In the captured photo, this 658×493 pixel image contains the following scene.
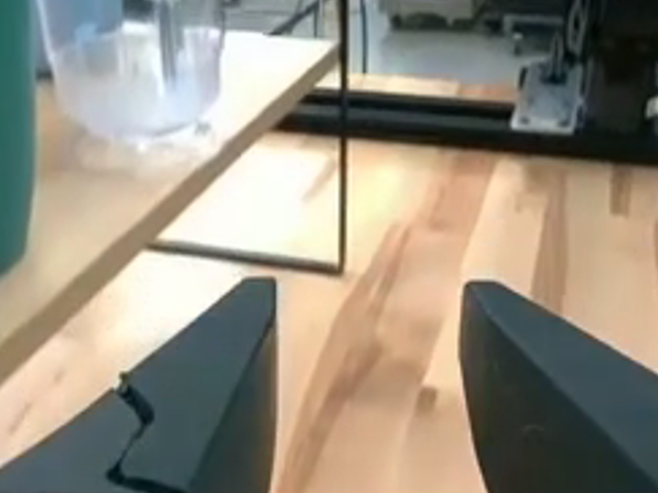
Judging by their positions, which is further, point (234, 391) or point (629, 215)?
point (629, 215)

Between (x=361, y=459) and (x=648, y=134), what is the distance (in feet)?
1.382

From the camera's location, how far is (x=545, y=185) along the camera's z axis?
662 mm

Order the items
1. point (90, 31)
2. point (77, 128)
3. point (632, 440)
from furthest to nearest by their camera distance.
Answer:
point (77, 128)
point (90, 31)
point (632, 440)

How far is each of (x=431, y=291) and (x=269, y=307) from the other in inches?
17.33

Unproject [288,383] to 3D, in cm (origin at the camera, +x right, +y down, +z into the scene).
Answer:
(-2.1, 6.8, 45.0)

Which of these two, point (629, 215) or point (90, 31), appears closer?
point (90, 31)

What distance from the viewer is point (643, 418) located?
71mm

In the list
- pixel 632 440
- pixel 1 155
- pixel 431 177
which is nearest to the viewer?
pixel 632 440

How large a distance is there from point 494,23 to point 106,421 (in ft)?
14.537

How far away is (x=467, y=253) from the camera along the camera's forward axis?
0.574m

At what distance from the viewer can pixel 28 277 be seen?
0.845ft

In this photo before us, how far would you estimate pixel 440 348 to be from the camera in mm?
479

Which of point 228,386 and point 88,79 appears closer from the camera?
point 228,386

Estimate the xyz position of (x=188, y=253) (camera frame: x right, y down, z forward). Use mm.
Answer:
(-93, 4, 575)

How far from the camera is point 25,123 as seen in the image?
0.249 meters

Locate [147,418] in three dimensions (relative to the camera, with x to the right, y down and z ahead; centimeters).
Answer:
(-1.4, 1.3, 7.0)

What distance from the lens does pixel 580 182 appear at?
0.665 metres

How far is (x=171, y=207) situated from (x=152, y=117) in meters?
0.036

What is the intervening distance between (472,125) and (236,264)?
0.876ft

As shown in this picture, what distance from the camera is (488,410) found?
0.095 metres

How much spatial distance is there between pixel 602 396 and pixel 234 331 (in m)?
0.035

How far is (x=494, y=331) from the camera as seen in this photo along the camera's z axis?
3.60 inches
